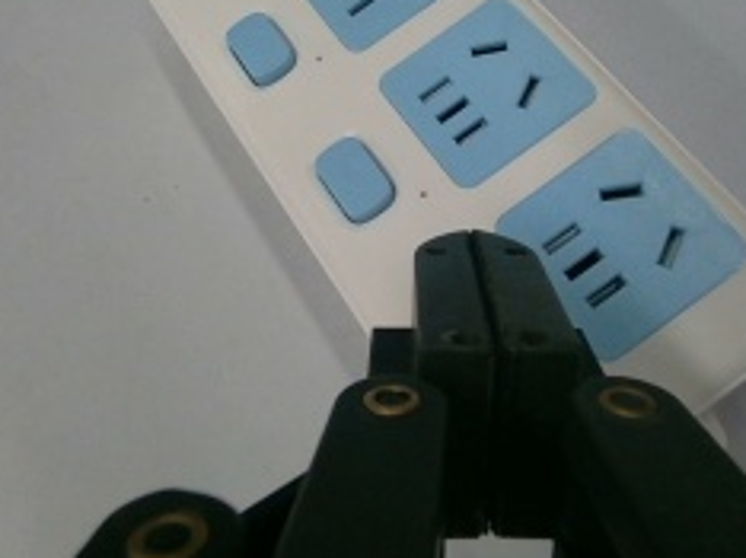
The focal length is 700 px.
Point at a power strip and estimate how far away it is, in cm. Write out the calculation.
Pixel: (428, 116)
Edge pixels: (336, 280), (573, 43)
Size in pixels = √((573 − 336)² + (280 − 43)²) = 335 px
Physical size ≈ 6.9 cm
Depth = focal length × physical size ÷ size in pixels = 700 × 6.9 ÷ 335 = 14.4 cm
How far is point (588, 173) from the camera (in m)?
0.133
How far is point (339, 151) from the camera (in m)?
0.145
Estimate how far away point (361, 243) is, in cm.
13.9
